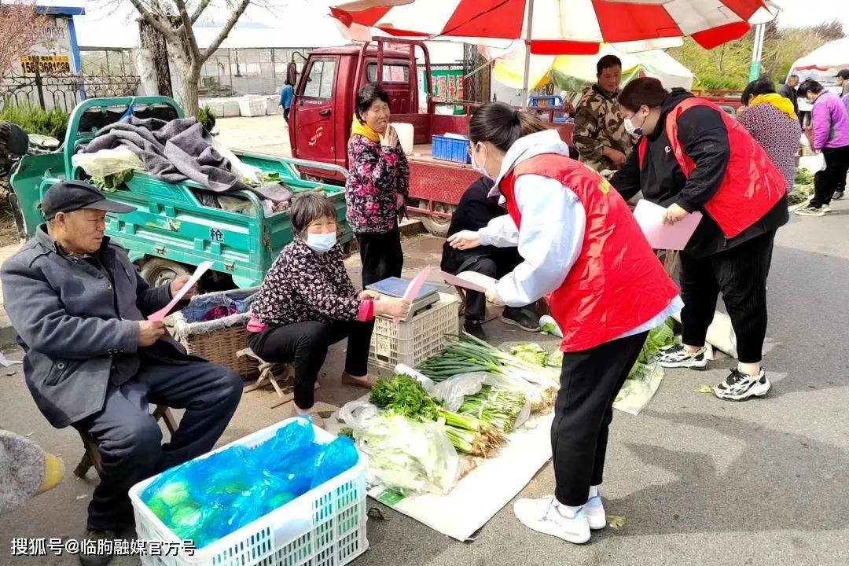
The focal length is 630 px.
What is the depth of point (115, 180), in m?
4.781
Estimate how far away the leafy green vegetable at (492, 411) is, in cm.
345.7
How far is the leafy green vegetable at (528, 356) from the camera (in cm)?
424.6
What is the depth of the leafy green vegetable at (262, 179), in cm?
540.2
